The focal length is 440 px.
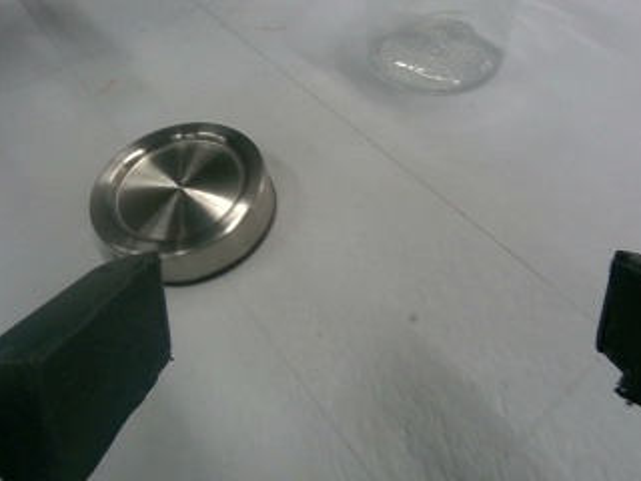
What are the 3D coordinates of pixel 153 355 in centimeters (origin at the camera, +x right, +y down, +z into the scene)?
(-3.0, 2.1, 8.0)

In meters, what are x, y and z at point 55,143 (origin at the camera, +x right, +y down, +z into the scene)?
(-0.136, -0.050, 0.229)

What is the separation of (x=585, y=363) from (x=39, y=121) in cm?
28.1

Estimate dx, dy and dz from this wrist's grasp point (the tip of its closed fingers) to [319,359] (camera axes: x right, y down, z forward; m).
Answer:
(-0.015, 0.035, 0.039)

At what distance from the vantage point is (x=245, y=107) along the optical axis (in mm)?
231

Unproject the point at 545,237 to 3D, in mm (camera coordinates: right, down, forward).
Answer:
(90, -1, 168)

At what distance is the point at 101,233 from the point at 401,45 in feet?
0.618

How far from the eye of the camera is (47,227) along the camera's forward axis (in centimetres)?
19.8

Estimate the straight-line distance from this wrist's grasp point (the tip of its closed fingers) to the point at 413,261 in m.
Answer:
0.061

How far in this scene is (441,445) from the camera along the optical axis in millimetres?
132

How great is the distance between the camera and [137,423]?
0.146 metres

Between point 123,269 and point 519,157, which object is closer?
point 123,269

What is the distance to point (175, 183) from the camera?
18.0 centimetres

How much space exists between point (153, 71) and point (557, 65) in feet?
0.744

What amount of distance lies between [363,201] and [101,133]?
0.473ft

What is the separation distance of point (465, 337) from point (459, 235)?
0.043m

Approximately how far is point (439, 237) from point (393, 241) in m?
0.019

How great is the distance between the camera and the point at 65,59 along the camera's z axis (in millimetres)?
272

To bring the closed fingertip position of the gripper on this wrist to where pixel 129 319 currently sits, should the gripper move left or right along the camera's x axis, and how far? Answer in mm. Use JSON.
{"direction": "left", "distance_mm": 46}

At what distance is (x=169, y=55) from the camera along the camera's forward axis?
0.265 metres

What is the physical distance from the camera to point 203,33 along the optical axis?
0.275 m

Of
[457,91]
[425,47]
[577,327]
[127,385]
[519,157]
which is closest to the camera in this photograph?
[127,385]

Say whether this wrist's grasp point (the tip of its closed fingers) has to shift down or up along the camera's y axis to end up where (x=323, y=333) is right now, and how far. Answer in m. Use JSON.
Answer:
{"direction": "down", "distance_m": 0.027}

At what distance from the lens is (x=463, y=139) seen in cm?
20.2

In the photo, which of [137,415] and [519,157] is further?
[519,157]

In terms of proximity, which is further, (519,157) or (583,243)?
(519,157)

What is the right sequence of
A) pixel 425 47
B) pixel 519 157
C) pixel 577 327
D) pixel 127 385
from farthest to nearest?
1. pixel 425 47
2. pixel 519 157
3. pixel 577 327
4. pixel 127 385
